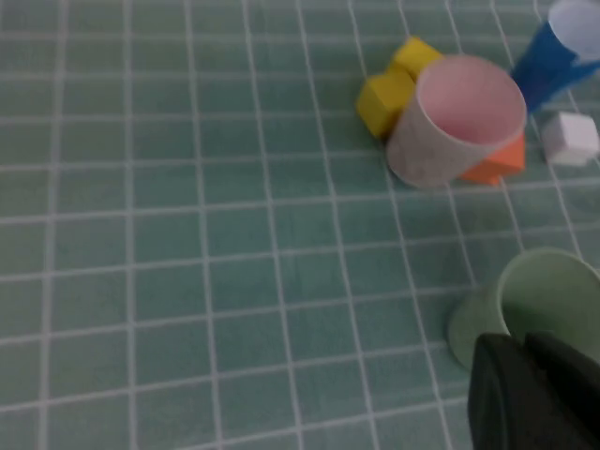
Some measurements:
Q1. The light blue cup at [561, 56] stays put; if you carried the pink cup at [465, 112] there, would you move it right or left across the image?
(A) right
(B) left
A1. (A)

Q2. What horizontal direction, left or right, takes the green cup at [547, 291] to the little yellow block at [386, 93] in this picture?
(A) right
(B) left
A2. (B)

Q3. Is the width of the pink cup at [465, 112] shorter than 3.9 centimeters?
(A) No
(B) Yes
A3. (A)

Q4. Given the green cup at [547, 291], is the little yellow block at [386, 93] down or up from it in the picture?
(A) down
(B) up
A4. (B)

Q5. If the robot picked up the green cup at [547, 291], which way would it have to carry it in the image to reach the pink cup at [465, 112], down or up?
(A) down
(B) up
A5. (B)

Q6. If the robot picked up the green cup at [547, 291] and carried it over to the light blue cup at [561, 56], would it move up or down in the image?
(A) up
(B) down
A6. (A)

